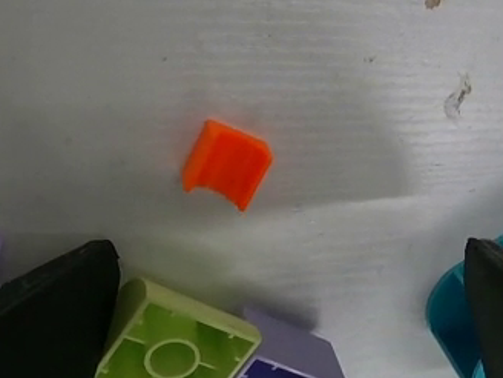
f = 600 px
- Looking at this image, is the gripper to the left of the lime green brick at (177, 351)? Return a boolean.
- False
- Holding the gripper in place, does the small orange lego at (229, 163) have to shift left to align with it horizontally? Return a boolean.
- False
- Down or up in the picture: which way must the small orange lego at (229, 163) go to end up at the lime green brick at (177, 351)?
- Down
